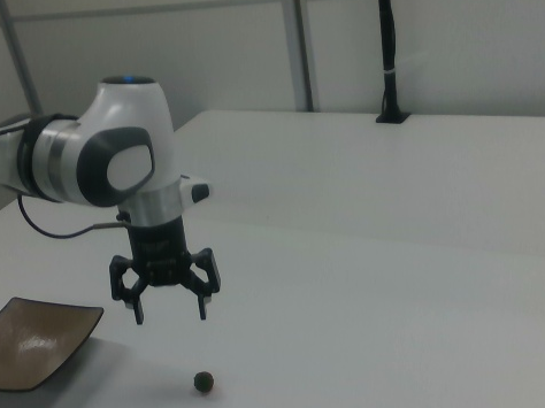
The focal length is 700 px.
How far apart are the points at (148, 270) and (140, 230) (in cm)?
6.8
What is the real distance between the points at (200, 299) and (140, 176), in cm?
23.1
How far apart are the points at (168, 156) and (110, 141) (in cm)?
11.0
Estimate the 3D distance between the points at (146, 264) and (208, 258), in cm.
8.6
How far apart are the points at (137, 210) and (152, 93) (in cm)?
14.7
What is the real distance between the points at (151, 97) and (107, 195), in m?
0.133
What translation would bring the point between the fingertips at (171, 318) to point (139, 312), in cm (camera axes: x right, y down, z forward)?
-4.5, -1.1, -0.8
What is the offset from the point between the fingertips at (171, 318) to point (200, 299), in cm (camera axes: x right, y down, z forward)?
4.3, -3.0, -3.0
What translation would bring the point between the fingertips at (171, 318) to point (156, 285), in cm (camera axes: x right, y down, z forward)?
-1.7, -4.9, -3.8
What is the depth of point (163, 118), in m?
0.846
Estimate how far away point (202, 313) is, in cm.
98.6
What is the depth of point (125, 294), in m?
0.980
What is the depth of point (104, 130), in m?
0.779
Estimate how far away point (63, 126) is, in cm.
79.5
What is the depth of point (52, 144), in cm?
78.3
